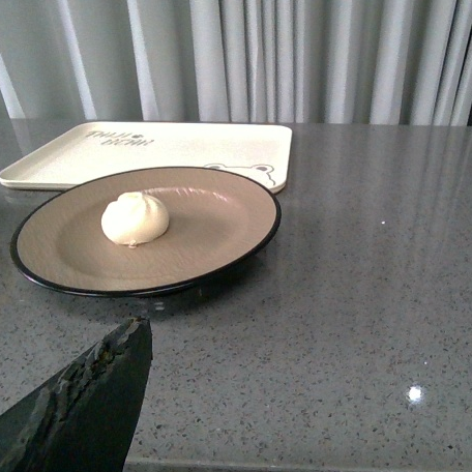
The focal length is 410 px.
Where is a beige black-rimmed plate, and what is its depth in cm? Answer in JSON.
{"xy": [223, 214], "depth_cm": 41.0}
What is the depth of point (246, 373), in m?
0.28
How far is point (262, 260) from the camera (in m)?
0.39
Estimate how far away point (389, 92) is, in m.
0.76
